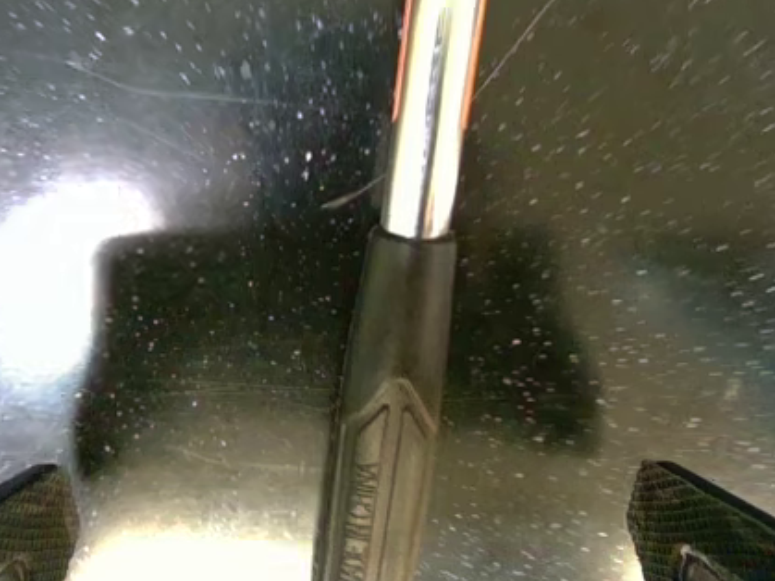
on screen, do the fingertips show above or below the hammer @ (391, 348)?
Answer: Below.
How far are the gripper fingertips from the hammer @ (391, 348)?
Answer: 2.6 centimetres.
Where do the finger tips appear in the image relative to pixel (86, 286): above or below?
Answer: Below.
